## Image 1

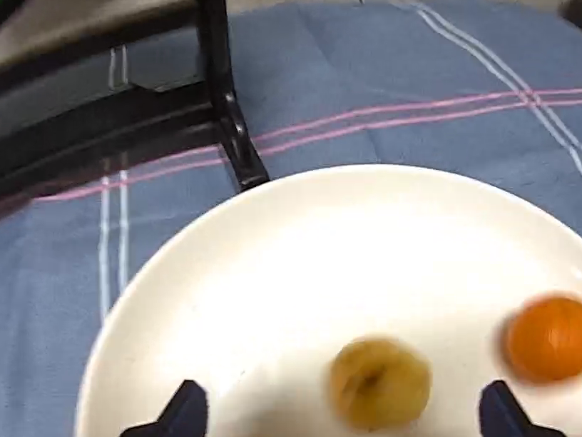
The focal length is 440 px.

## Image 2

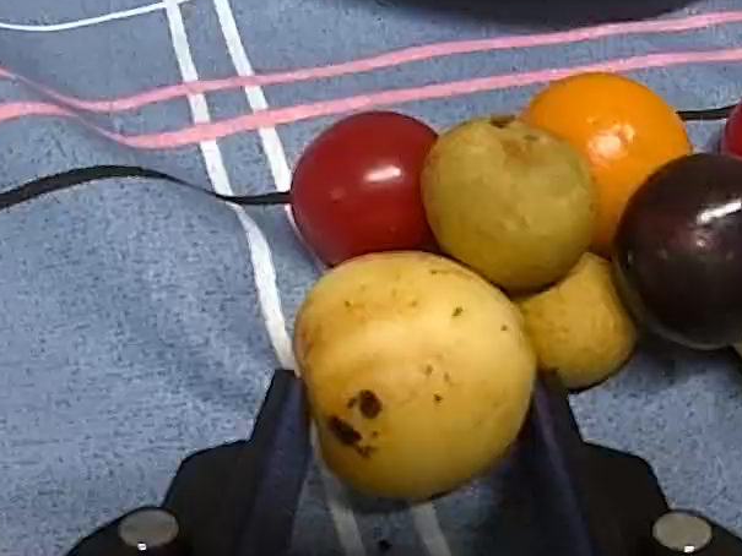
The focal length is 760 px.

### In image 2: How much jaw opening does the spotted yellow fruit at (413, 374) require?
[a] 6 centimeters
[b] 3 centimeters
[b] 3 centimeters

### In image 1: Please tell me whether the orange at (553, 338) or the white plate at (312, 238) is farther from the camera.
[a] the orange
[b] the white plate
[b] the white plate

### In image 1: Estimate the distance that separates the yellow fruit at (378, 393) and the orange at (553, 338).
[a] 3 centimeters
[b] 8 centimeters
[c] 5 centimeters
[b] 8 centimeters

